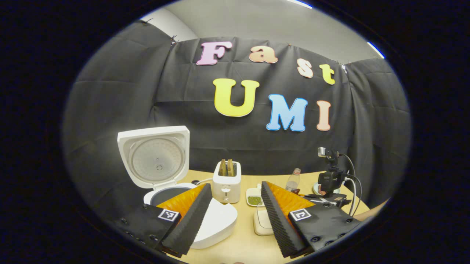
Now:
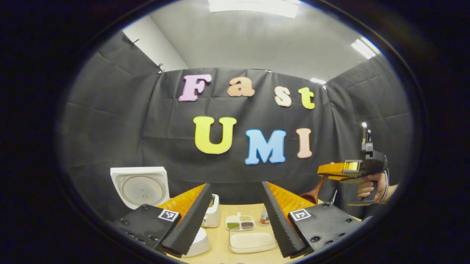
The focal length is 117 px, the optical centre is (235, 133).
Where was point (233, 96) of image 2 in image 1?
[255, 61]
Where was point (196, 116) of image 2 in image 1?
[216, 78]
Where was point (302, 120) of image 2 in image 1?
[323, 93]
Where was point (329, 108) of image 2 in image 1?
[348, 88]
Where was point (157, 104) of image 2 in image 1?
[172, 69]
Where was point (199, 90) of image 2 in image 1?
[219, 55]
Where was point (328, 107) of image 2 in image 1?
[347, 87]
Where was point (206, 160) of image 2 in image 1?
[226, 124]
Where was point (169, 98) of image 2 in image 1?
[185, 63]
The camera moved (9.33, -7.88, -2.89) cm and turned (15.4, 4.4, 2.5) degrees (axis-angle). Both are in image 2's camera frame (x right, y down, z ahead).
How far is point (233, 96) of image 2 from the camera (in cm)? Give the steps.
Same point in image 1: (255, 61)
Lens distortion: too large to triangulate
Estimated depth ≈ 96.3 cm
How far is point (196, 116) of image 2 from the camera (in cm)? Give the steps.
Same point in image 1: (216, 78)
Lens distortion: too large to triangulate
Estimated depth ≈ 90.7 cm
